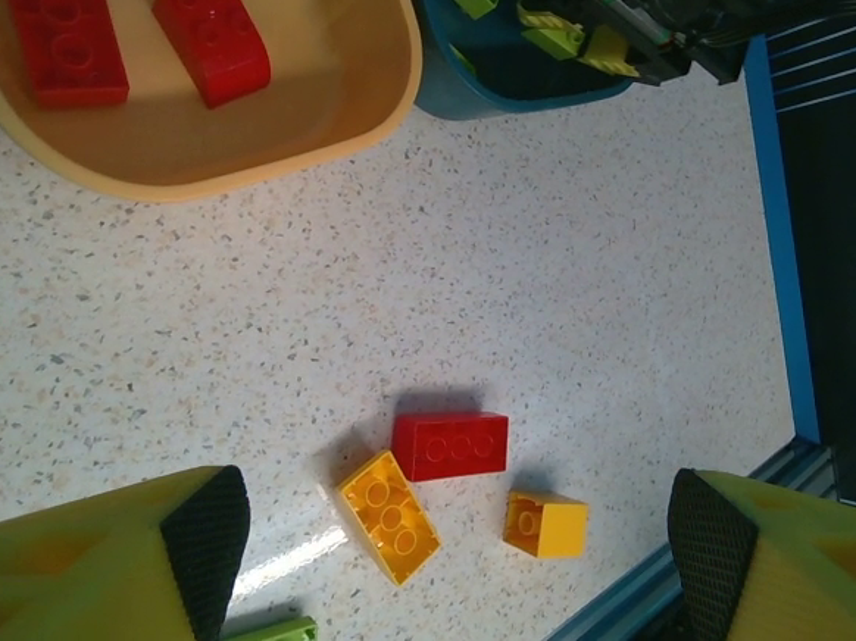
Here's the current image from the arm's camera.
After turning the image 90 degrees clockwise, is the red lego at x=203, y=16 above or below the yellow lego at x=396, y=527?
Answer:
above
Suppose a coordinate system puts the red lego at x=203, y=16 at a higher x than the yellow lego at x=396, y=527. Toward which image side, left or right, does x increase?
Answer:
left
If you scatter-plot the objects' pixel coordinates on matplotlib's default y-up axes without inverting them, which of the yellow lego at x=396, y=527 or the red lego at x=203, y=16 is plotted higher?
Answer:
the yellow lego
